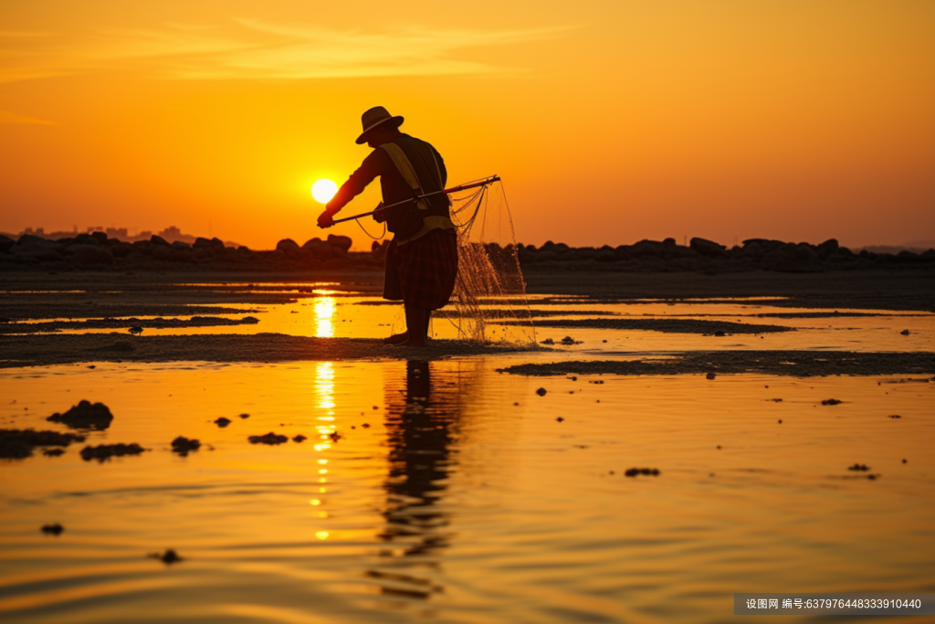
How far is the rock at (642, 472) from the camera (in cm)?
605.1
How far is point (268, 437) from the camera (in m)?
7.039
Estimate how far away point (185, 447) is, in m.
6.703
